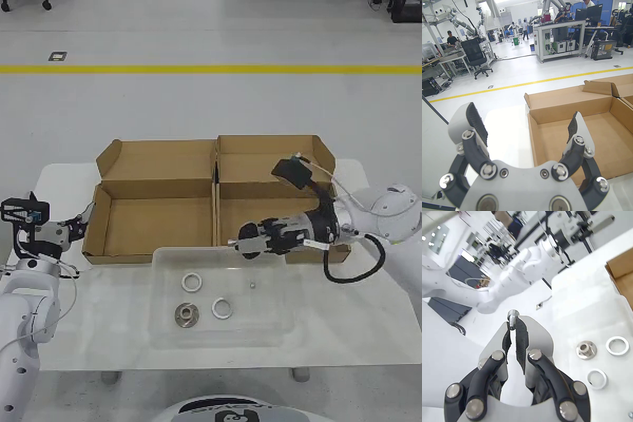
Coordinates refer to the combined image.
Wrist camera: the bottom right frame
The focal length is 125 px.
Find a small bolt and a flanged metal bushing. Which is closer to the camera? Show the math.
Small bolt: at (512, 319), depth ≈ 12.9 cm
Flanged metal bushing: at (586, 349), depth ≈ 33.3 cm
Depths: 12.9 < 33.3
Answer: small bolt
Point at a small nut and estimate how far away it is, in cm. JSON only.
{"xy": [631, 414], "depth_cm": 21.9}
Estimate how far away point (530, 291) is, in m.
2.36
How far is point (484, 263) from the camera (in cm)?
463.7
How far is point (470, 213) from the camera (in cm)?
523.9
